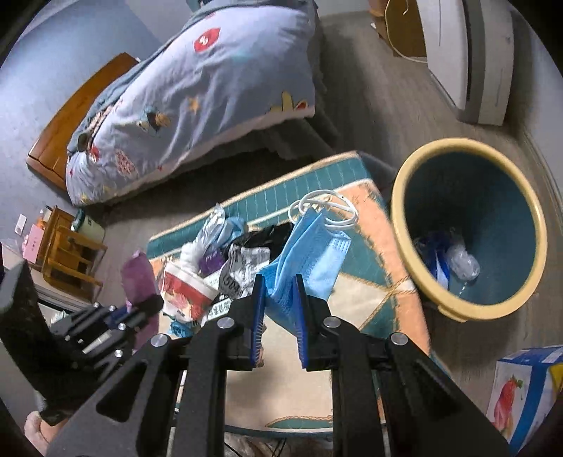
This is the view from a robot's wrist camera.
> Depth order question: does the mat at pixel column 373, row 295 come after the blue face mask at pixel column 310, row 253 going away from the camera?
Yes.
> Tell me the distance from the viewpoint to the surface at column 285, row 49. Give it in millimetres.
271 mm from the camera.
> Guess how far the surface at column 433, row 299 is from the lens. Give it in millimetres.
The depth is 178 mm.
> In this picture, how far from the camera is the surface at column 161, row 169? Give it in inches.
Its depth is about 25.6 in.
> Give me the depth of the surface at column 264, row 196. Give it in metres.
Looks like 0.372 m.
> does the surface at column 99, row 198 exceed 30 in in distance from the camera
Yes.
